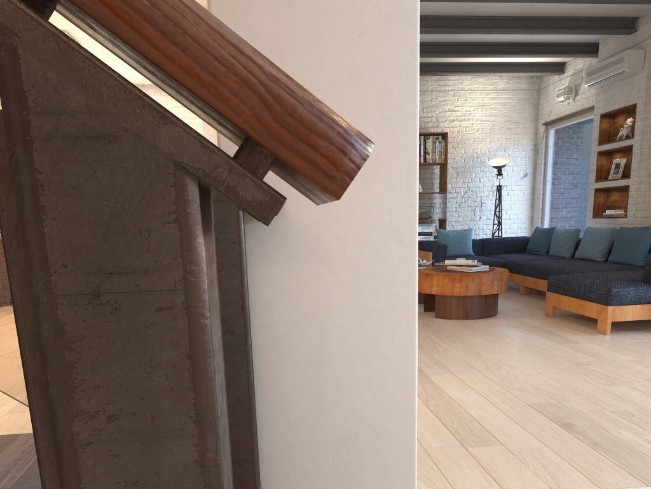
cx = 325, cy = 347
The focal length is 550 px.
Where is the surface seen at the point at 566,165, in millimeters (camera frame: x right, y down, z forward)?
(3539, -2667, 8129)

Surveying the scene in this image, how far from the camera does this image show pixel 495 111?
8589 mm

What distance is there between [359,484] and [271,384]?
351 mm

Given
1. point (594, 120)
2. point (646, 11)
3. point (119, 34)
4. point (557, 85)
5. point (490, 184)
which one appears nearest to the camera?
point (119, 34)

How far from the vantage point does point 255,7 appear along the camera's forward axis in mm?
1147

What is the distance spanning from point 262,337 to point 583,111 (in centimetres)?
775

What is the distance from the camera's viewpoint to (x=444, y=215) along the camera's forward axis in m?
8.53

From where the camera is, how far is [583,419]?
107 inches

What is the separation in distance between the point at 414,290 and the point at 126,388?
109cm

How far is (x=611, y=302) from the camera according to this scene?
14.7ft

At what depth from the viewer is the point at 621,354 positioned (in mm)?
3908

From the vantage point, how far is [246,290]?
1.18m

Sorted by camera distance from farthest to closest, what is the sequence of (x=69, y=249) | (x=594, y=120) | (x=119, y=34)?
(x=594, y=120)
(x=69, y=249)
(x=119, y=34)

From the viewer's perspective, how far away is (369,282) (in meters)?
1.30

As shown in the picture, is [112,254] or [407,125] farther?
[407,125]

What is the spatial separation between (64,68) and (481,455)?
231 cm

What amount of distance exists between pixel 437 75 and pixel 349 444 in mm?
7701

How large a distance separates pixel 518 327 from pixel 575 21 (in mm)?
3695

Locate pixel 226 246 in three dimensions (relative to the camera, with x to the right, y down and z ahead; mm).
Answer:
(-206, -211, 1155)

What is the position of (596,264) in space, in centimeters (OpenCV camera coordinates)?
(289, -89, 591)

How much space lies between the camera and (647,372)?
3.46m

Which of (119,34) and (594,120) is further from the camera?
(594,120)

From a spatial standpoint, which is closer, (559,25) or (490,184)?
(559,25)
